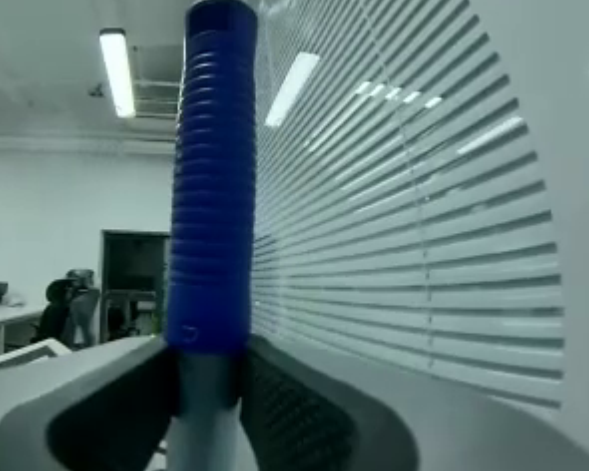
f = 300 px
(1) Find the depth of the surface at [52, 80]. Report lengths in centimetres.
Solution: 247.4
(2) Find the depth of the surface at [324, 126]. Report lengths in centimetres.
Solution: 51.9
(3) Find the depth of the surface at [88, 86]. Report lengths in centimetres.
Solution: 278.9
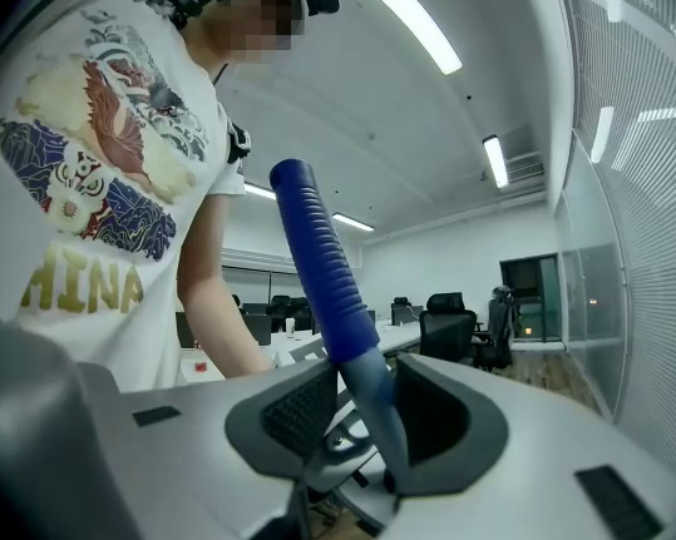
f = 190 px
(4) Find the depth of the surface at [343, 218]. Report lengths in centimetres.
Solution: 392.5
(5) Find the depth of the mop handle at [373, 387]. Report lengths in centimetres.
Solution: 10.0
(6) Find the depth of the ribbed blue grip at [316, 256]. Report lengths in centimetres.
Solution: 11.0
